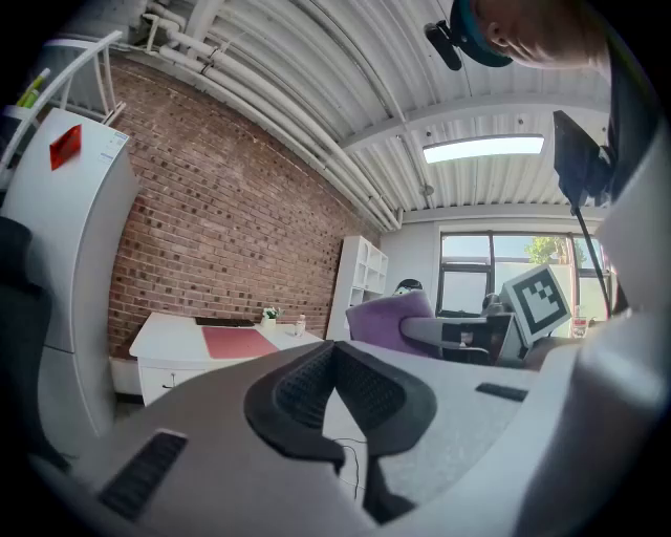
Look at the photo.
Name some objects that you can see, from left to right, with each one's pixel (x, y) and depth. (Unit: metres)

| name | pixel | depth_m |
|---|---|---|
| black keyboard | [202, 321] | 0.886 |
| red desk mat | [221, 342] | 0.720 |
| small potted plant | [269, 316] | 1.233 |
| clear bottle | [300, 326] | 1.167 |
| white bookshelf | [361, 278] | 2.039 |
| purple chair | [376, 322] | 0.206 |

